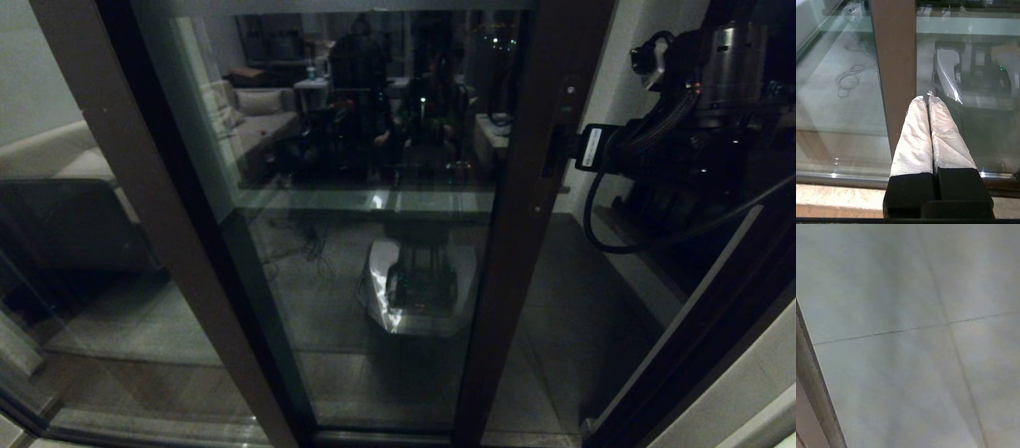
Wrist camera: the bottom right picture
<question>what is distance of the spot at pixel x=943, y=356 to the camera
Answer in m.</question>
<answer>1.350</answer>
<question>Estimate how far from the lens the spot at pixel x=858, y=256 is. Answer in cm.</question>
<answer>154.4</answer>
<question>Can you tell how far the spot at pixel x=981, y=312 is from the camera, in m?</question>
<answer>1.431</answer>
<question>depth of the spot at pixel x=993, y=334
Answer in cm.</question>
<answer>139.2</answer>
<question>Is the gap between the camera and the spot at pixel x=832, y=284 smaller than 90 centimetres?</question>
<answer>no</answer>
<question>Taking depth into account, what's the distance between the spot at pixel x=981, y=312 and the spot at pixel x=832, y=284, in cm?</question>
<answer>54.8</answer>
